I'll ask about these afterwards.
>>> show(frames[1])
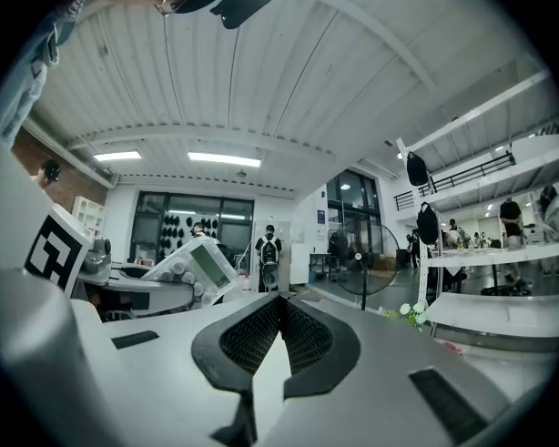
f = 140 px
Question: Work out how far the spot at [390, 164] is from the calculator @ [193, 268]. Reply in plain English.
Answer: About 787 cm apart.

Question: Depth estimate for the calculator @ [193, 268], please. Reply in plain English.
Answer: 16 cm or so.

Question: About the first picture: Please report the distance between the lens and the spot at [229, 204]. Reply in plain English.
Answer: Roughly 376 cm.

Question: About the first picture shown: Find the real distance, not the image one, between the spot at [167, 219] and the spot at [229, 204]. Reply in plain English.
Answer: Roughly 182 cm in a straight line.

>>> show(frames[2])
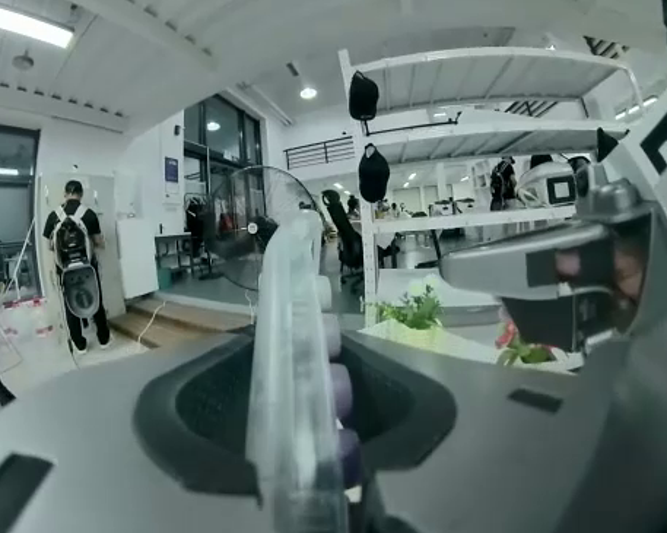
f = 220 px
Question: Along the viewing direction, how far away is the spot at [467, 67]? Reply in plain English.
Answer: 86 cm.

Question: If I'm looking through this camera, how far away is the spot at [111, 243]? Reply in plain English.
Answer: Approximately 180 cm.

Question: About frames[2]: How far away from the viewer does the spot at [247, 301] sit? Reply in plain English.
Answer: Estimated at 218 cm.

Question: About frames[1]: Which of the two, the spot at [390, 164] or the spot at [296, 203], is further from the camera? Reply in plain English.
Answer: That would be the spot at [390, 164].

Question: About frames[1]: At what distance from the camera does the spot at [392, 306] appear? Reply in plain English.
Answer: 155 cm.

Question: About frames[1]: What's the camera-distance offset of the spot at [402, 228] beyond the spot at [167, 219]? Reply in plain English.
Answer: I'd say 247 cm.

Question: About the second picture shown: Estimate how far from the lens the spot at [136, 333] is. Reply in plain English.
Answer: It's roughly 166 cm from the lens.

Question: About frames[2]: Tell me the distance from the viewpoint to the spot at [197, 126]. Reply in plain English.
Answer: That's 360 cm.

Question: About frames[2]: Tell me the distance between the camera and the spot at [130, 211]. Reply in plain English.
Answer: Around 217 cm.

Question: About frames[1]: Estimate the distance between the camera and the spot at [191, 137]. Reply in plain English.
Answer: It's about 165 cm away.

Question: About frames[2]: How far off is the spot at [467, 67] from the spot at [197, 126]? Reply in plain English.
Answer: approx 506 cm

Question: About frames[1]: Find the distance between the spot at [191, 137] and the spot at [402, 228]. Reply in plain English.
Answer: About 881 cm apart.

